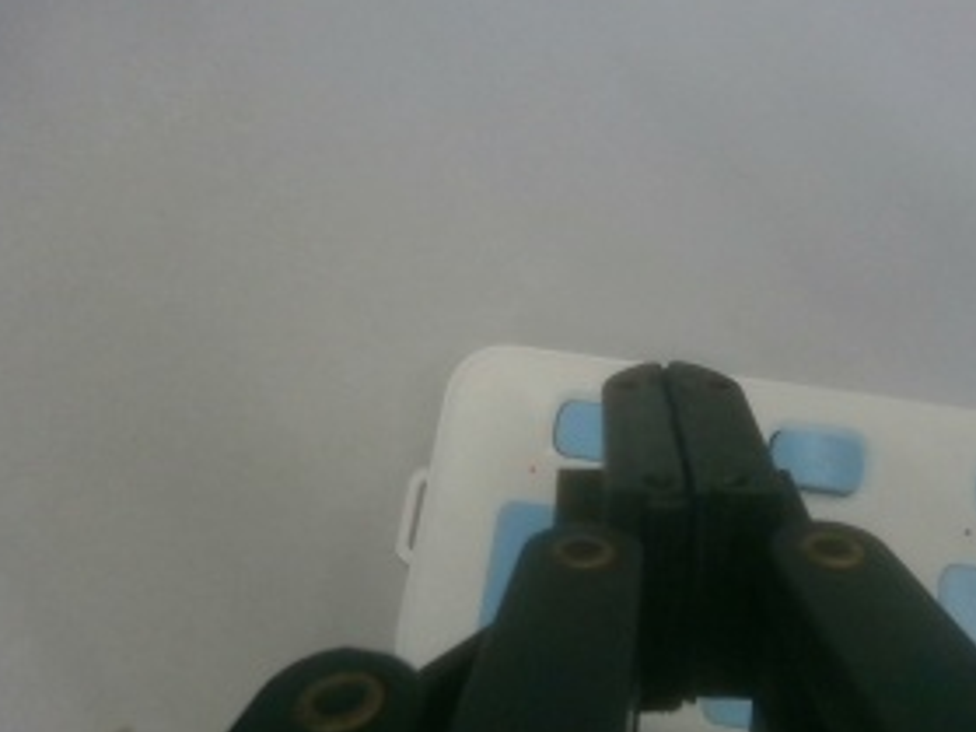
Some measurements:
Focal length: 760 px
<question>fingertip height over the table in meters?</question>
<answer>I'd estimate 0.067 m.</answer>
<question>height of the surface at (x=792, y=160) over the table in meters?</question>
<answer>Its height is 0.000 m.</answer>
